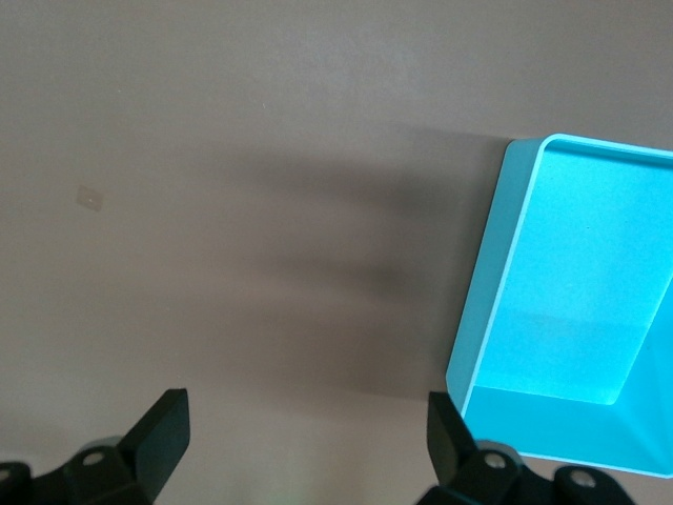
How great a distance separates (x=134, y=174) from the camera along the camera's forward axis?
447 mm

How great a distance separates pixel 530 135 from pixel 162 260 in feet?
1.411

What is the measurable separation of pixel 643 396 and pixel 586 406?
0.062 meters

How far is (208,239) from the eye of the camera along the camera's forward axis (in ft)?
1.533

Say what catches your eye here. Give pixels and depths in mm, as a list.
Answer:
- box (494,274): 385 mm

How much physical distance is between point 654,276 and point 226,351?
512 millimetres

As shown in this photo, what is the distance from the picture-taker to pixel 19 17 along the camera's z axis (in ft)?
1.320

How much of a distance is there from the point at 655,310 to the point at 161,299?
586 millimetres

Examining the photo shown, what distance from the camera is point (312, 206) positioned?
1.476 ft

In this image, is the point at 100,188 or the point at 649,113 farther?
the point at 100,188

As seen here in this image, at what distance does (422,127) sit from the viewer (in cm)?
41.8

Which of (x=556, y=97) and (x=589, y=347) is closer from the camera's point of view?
(x=556, y=97)

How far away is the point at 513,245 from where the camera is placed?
35.3cm

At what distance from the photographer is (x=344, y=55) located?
400mm

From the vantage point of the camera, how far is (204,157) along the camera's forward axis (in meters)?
0.438

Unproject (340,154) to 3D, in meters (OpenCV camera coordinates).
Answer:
(0.001, -0.106, 0.431)

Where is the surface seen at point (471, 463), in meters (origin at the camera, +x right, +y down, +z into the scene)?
(0.034, 0.054, 0.105)

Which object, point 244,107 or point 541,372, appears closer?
point 244,107
